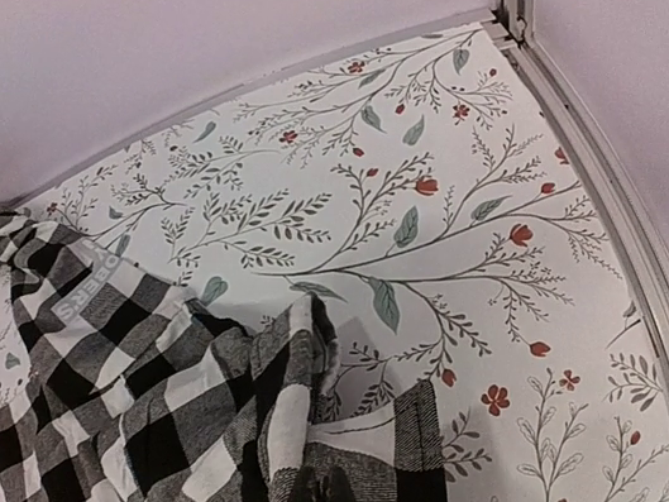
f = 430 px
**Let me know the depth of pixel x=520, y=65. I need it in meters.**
0.329 meters

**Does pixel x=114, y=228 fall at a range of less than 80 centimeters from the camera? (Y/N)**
Y

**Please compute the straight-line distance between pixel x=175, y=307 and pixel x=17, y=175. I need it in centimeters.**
34.7 centimeters

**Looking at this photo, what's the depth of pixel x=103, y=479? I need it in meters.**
0.250 meters

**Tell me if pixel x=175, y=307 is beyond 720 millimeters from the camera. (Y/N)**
N

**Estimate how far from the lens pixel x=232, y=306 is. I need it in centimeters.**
29.9 centimeters

